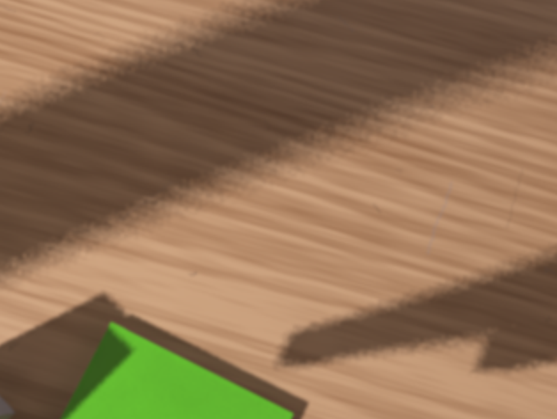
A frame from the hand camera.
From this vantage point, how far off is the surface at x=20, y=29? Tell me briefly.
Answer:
The depth is 20.7 centimetres.
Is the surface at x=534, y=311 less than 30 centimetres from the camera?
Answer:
Yes.
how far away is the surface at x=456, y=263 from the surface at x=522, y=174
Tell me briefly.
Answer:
The distance is about 5.0 centimetres.
